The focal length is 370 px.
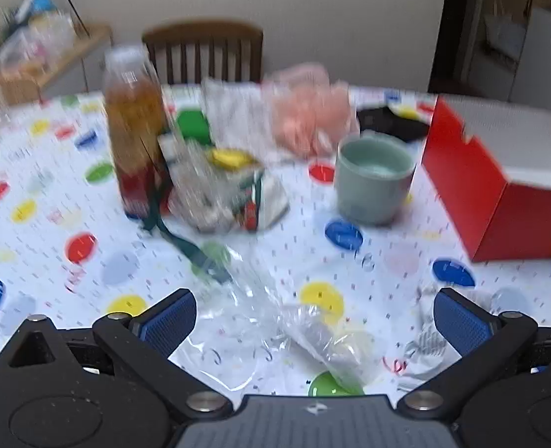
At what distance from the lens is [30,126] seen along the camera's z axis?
2.061 ft

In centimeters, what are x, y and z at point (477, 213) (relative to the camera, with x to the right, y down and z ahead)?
(21.2, -0.9, 34.9)

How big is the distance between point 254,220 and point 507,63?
2.938m

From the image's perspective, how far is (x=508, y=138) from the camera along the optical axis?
18.95 inches

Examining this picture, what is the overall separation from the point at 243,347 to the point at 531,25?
2.841 meters

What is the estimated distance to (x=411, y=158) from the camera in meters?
0.383

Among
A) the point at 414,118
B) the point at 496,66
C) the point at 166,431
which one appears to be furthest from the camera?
the point at 496,66

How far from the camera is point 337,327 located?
0.313 m

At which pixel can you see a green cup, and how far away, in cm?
[374,181], 36.6 cm

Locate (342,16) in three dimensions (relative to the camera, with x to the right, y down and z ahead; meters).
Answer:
(0.241, -0.786, 1.235)

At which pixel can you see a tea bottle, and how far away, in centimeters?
(134, 131), 36.0 centimeters

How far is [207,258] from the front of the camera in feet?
1.226

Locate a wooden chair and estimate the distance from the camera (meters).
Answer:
(203, 49), 1.276 meters

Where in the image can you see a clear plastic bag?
(320, 339)

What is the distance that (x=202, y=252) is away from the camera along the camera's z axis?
0.380 metres

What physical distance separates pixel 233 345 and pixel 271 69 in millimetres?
1276

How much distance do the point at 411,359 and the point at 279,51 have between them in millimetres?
1307

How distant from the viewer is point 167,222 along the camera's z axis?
41.1 cm

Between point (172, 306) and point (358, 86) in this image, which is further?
point (358, 86)

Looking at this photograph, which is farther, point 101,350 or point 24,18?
point 24,18

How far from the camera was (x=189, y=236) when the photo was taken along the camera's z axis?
39.7cm
